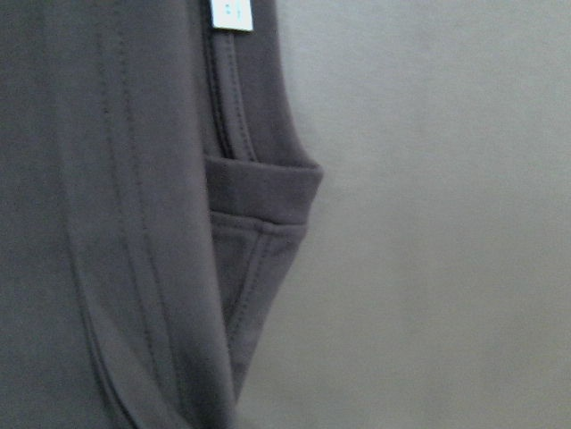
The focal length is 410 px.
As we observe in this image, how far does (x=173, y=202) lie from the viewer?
0.130 m

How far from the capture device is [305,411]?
0.148 meters

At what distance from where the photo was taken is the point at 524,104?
0.512 feet

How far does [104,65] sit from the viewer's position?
0.127 metres

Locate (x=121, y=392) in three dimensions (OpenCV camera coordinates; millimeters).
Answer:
(-53, 57, 131)

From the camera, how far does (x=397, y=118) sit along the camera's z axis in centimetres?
14.5

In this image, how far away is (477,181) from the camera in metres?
0.155

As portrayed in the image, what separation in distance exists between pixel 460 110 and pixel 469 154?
0.054 ft

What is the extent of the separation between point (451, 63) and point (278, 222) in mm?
84

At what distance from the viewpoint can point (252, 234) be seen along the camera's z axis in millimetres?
136

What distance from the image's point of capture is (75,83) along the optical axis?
0.128m

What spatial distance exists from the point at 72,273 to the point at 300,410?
91 millimetres

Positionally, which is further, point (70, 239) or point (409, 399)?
point (409, 399)

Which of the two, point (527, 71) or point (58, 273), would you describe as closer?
point (58, 273)

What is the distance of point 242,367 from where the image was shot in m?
0.138

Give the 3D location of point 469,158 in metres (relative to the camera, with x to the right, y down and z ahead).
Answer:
(0.068, -0.020, 0.153)

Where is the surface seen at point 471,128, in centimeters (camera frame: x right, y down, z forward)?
(6.8, -3.1, 15.2)

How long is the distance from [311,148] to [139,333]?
82mm

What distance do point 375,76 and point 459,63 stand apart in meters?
0.033
